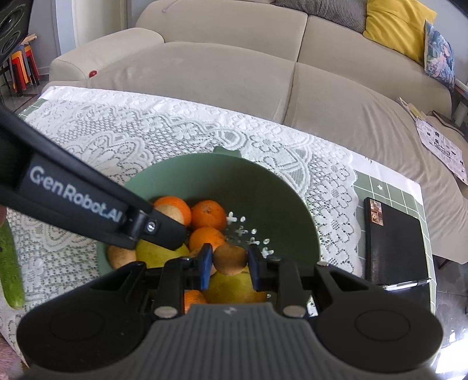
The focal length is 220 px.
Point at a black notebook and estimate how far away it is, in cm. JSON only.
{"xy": [395, 253], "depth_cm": 26.0}
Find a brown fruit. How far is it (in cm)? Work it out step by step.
Position in the image: (230, 259)
Opposite edges: (230, 244), (230, 275)
Apparent span = 275 - 244 = 31 px
Physical span ≈ 2.1 cm
Distance from the camera = focal length · physical span / apparent span = 220 · 2.1 / 31 = 14.9 cm
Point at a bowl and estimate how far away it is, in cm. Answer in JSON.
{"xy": [277, 215], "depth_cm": 24.3}
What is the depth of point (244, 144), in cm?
39.5
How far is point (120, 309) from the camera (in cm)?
5.4
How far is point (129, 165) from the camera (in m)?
0.335
